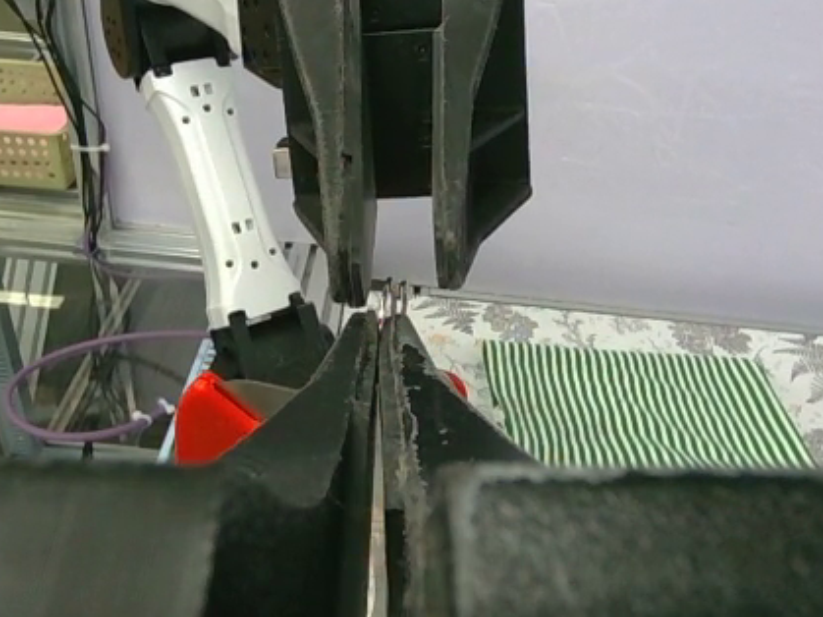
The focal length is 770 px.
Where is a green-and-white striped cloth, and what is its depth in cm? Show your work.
Pixel: (578, 405)
Endpoints: (496, 401), (790, 420)
Apparent span = sqrt((790 - 496)**2 + (420 - 401)**2) = 295 px
True span ~ 27.4 cm
Distance from the camera = focal length * true span / apparent span = 770 * 27.4 / 295 = 71.5 cm
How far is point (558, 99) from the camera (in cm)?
78.9
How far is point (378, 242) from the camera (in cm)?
89.6
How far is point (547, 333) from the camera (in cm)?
80.9
